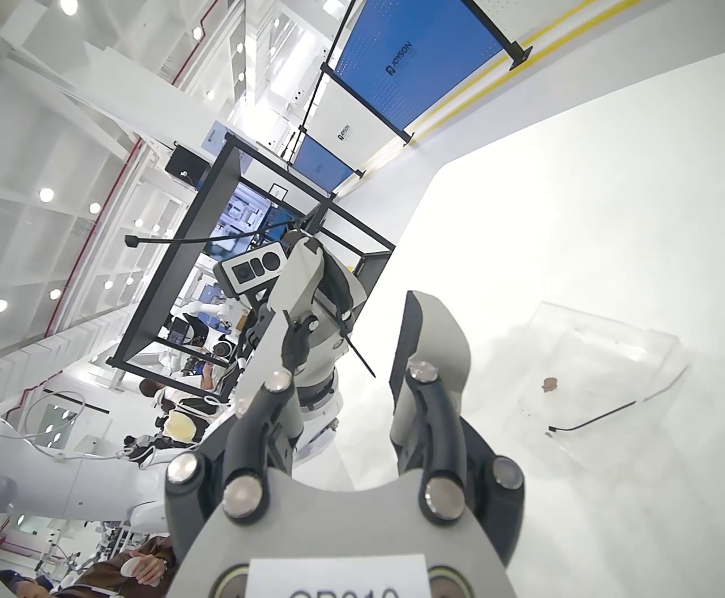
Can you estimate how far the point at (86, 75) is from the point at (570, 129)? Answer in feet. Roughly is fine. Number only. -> 13
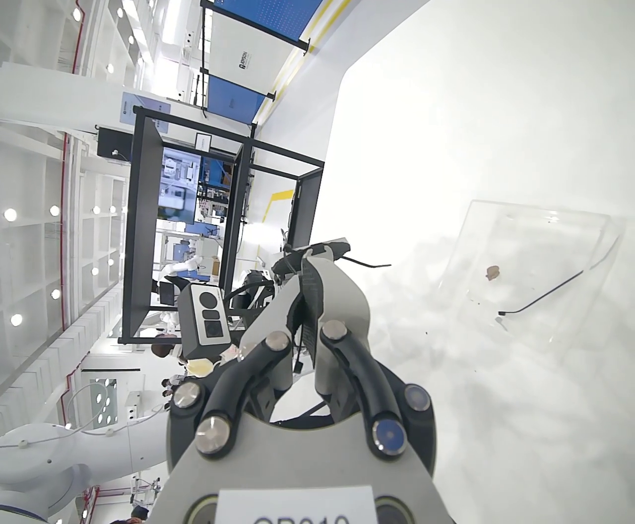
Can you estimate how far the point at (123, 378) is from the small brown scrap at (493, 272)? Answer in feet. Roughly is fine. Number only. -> 17
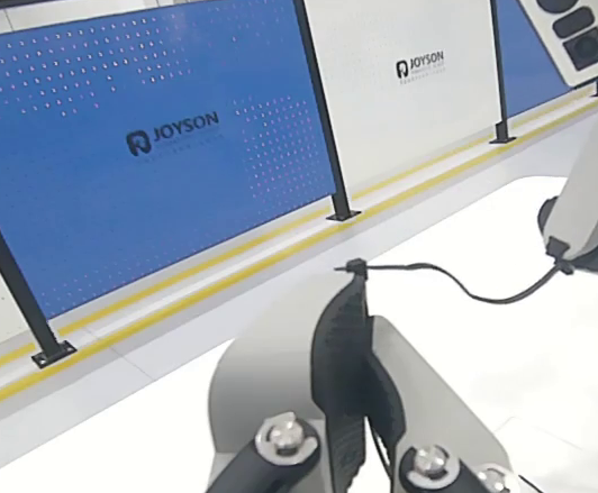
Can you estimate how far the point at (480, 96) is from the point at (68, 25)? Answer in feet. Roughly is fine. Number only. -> 8
